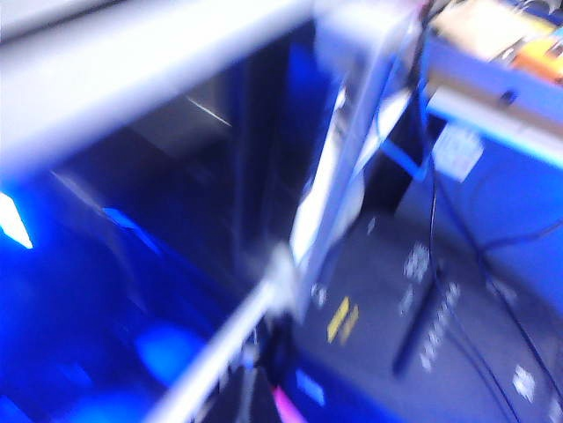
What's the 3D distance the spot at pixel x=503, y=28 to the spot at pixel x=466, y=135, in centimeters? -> 17.3 cm
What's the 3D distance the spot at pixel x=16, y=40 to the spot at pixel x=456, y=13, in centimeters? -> 64.4 cm
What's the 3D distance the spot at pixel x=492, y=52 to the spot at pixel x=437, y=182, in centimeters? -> 21.3 cm
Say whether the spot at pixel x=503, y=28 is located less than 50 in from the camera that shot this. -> Yep.
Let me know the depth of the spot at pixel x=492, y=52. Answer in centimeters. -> The depth is 59.0 cm.
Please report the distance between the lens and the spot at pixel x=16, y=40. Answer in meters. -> Maybe 0.118 m.
